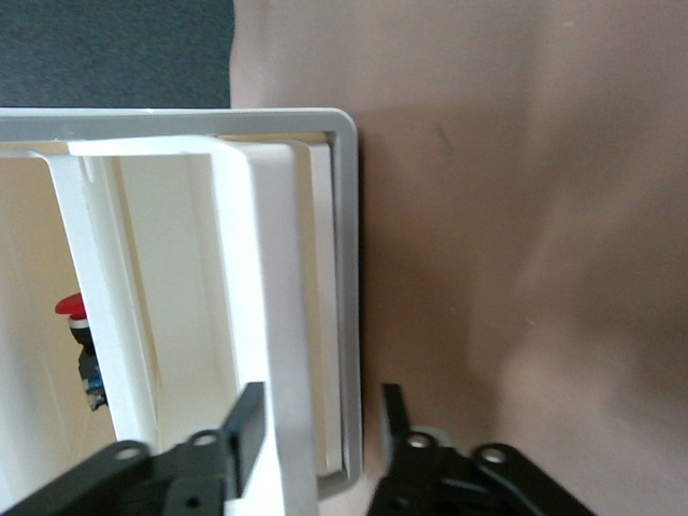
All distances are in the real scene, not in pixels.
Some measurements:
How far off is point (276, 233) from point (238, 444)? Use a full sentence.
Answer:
A string stretched from point (238, 444) to point (276, 233) would measure 7.8 cm.
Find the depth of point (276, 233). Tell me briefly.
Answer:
The range from the camera to point (276, 233) is 16.6 cm.
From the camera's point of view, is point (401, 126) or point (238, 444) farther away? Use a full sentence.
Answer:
When point (238, 444) and point (401, 126) are compared by camera distance, the farther is point (401, 126).
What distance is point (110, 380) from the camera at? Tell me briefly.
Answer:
From the lens, point (110, 380) is about 25.0 cm away.
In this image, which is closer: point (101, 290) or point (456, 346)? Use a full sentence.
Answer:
In the comparison between point (101, 290) and point (456, 346), the closer to the camera is point (456, 346).
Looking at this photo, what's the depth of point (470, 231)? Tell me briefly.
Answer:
The depth of point (470, 231) is 17.2 cm.
